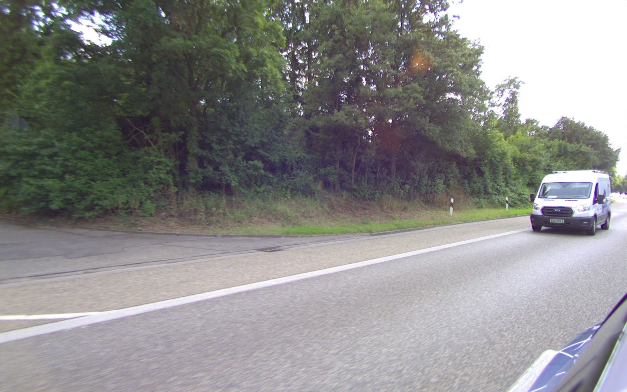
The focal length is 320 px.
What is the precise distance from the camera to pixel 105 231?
9.12 m

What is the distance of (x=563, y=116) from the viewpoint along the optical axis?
65964mm

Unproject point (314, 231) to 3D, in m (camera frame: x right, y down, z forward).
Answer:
(0.19, 1.26, 10.83)

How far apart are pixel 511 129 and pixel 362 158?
35848 millimetres

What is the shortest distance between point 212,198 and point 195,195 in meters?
0.94

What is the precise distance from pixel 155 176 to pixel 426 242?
875 centimetres

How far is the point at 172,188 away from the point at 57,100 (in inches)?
162

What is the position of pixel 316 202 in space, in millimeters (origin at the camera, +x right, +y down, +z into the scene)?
(329, 447, 14482)

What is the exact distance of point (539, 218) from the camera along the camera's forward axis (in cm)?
1293

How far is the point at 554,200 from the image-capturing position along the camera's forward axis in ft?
41.6

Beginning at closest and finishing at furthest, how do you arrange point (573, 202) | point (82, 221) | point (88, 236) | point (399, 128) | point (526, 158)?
point (88, 236) → point (82, 221) → point (573, 202) → point (399, 128) → point (526, 158)

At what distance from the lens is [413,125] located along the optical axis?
18134mm

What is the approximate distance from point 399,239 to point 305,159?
7.04 metres

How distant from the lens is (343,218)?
1385 centimetres

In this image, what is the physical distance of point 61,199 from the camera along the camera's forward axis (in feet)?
29.7

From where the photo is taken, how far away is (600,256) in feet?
25.5

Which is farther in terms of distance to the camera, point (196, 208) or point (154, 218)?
point (196, 208)

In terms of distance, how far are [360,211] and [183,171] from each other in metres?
8.02

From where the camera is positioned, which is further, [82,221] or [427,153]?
[427,153]

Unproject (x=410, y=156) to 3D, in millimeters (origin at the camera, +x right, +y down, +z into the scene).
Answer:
(6050, -2042, 19284)

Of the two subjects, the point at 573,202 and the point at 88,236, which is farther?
the point at 573,202

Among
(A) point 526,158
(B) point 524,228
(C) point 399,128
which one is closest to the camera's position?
(B) point 524,228

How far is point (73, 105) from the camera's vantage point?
11234 mm
